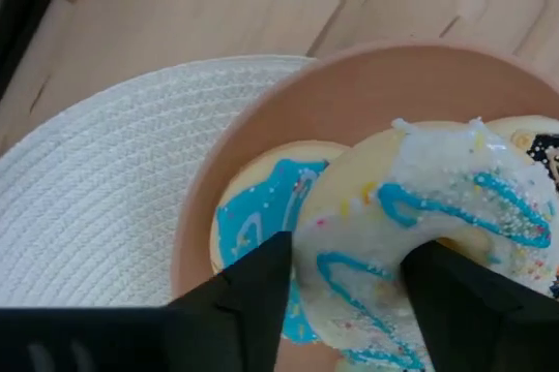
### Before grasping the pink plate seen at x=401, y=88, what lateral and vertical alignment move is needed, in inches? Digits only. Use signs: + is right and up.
[0.9, 1.9]

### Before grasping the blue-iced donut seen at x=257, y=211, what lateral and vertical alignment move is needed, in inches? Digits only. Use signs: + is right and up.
[-1.2, 0.4]

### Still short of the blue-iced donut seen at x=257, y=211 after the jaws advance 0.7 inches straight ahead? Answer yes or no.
No

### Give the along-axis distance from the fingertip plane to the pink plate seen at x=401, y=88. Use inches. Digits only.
1.6

